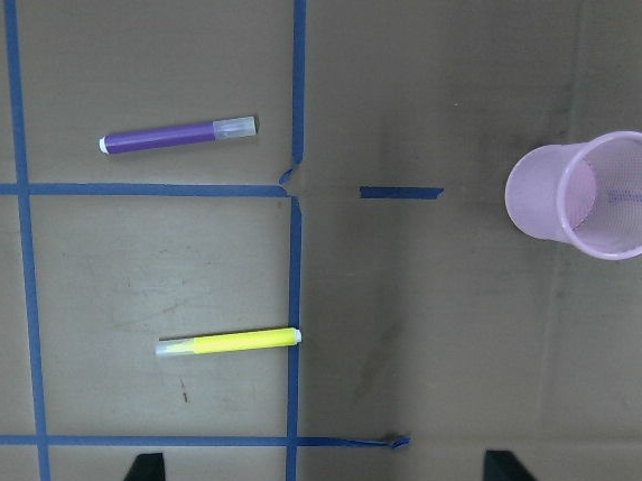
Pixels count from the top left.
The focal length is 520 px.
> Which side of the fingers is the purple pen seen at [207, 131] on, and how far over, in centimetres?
7.9 cm left
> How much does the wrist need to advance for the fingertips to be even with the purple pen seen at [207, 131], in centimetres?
29.5 cm
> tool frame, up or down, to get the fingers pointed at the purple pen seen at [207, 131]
up
